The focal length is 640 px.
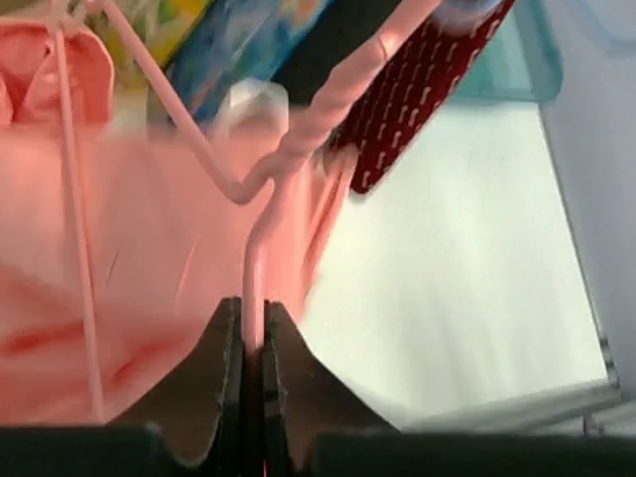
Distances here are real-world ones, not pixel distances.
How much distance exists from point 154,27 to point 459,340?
0.540 m

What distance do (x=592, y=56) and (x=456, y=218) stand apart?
387mm

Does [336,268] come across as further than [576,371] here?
No

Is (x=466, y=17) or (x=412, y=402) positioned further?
(x=412, y=402)

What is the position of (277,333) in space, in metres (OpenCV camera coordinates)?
(-0.007, 0.017, 0.112)

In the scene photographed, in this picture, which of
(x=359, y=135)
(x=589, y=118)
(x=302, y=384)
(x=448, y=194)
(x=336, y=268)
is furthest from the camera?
(x=589, y=118)

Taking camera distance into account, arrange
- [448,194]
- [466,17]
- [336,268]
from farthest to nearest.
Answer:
[448,194]
[336,268]
[466,17]

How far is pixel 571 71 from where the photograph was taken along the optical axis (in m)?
0.992

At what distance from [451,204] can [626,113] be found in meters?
0.337

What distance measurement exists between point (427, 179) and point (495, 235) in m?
0.122

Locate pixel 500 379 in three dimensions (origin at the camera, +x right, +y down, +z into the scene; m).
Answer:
(0.209, 0.162, 0.757)

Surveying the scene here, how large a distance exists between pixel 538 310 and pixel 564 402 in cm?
11.5

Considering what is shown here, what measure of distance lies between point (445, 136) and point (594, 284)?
31.7cm

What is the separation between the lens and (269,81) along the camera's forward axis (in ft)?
0.989

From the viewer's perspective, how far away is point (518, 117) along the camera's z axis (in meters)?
0.917

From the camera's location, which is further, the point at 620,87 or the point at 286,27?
the point at 620,87

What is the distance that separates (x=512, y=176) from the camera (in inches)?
34.27

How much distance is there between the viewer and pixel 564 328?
85.0cm

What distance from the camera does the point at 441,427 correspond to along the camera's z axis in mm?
689

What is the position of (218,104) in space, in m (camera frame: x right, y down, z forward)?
(-0.049, -0.066, 0.309)

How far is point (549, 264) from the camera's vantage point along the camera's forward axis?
2.845 feet

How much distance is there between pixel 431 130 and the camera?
802 millimetres

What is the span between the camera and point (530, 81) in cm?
83.9
